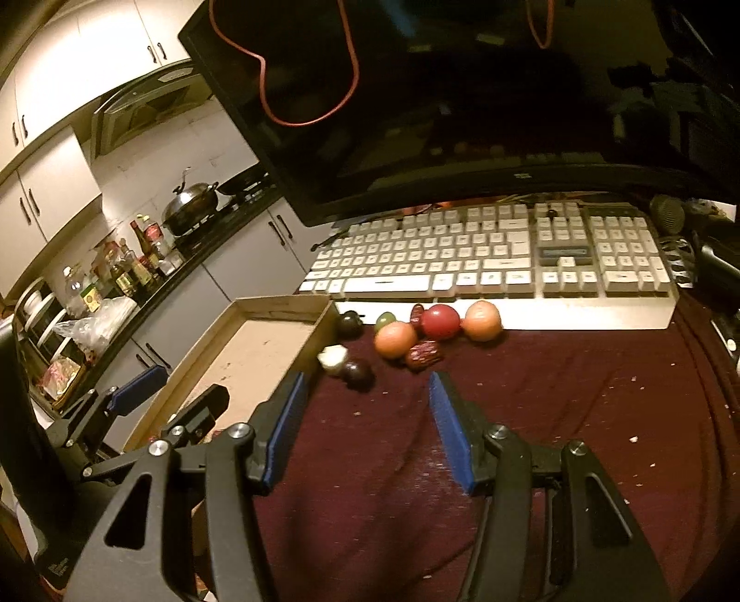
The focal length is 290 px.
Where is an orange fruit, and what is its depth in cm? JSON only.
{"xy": [396, 339], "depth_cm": 22.9}
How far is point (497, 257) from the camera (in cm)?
25.2
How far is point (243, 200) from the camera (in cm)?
116.1
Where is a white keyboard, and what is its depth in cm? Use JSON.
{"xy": [486, 260], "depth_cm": 25.4}
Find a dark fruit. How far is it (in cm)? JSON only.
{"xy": [357, 374], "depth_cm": 23.0}
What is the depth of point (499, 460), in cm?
6.3
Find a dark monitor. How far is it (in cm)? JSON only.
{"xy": [463, 93], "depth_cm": 22.2}
